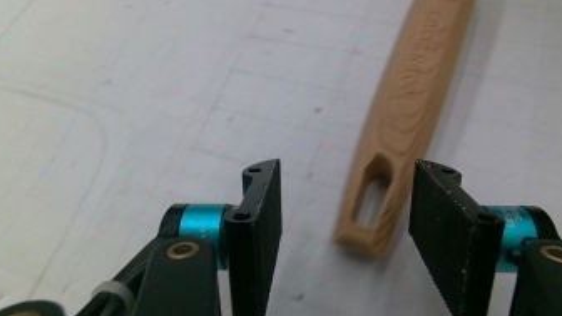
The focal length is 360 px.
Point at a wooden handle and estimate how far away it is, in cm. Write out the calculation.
Location: (410, 97)
Opposite edges: (376, 97), (437, 119)
Apparent span = sqrt((437 - 376)^2 + (119 - 97)^2) = 65 px
True span ≈ 2.2 cm
Distance = focal length * true span / apparent span = 360 * 2.2 / 65 = 12.2 cm
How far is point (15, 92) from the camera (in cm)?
16.6
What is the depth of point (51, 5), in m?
0.19
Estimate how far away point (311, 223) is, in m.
0.12
